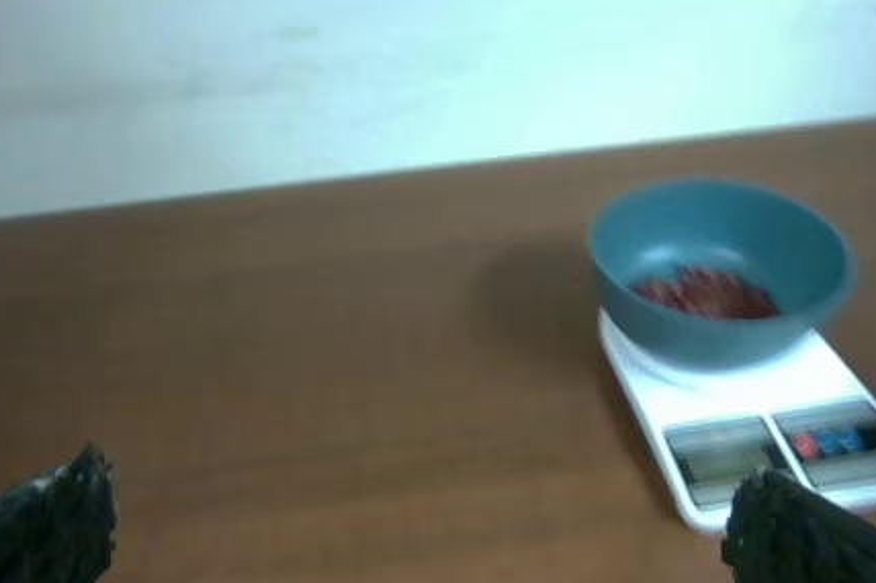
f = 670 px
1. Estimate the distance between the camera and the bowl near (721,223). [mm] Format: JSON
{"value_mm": 518}
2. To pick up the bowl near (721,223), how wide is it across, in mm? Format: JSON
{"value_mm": 166}
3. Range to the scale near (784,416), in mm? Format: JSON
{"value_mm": 432}
